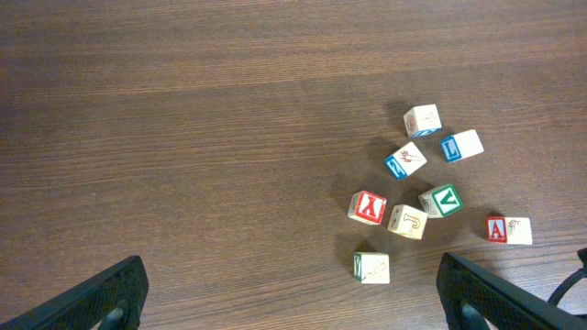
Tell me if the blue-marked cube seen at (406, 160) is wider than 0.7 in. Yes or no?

Yes.

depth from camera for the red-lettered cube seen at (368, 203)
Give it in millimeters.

331 mm.

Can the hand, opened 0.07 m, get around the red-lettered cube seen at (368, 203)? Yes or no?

Yes.

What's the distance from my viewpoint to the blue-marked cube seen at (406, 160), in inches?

13.6 in.

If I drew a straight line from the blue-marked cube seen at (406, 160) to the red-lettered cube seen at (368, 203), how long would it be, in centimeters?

7.0 cm.

